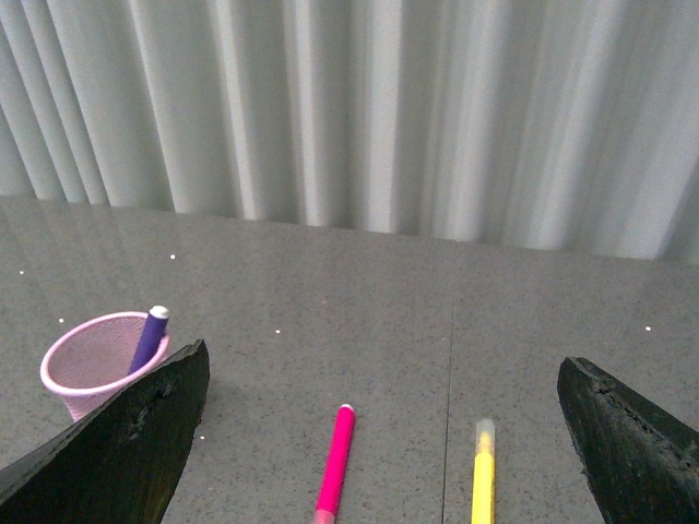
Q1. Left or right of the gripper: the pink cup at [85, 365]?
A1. Left

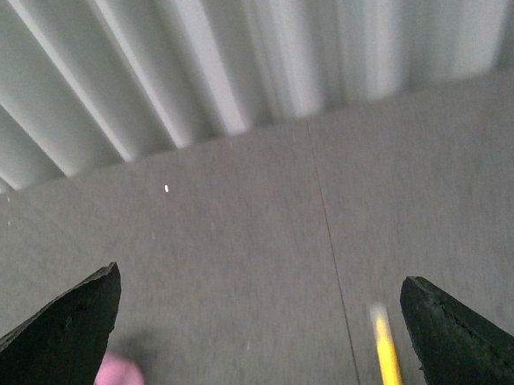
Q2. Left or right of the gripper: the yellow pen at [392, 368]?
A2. Right

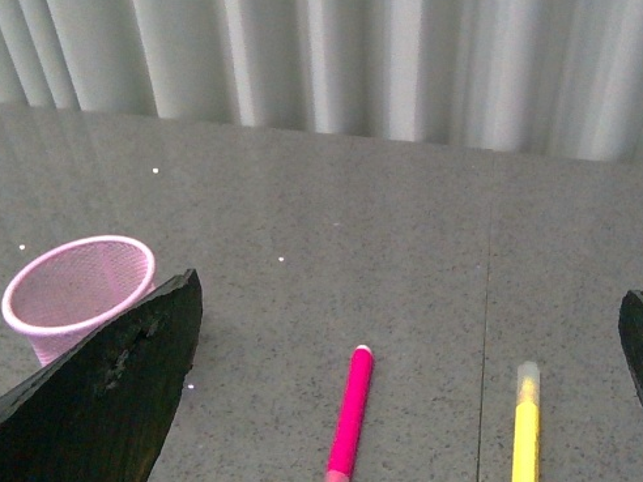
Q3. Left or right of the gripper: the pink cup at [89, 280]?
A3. Left

